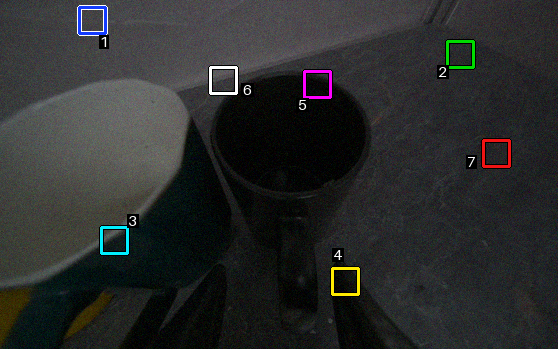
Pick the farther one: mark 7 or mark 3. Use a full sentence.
Of mark 7 and mark 3, the more remote from the camera is mark 7.
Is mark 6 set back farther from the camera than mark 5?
Yes.
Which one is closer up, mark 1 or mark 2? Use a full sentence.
Between mark 1 and mark 2, the one that comes first in depth is mark 1.
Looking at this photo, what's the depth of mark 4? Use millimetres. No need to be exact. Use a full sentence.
From where the picture was taken, mark 4 is about 80 mm away.
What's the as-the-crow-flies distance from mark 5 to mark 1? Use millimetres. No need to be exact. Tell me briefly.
Straight-line distance, mark 5 to mark 1: 278 mm.
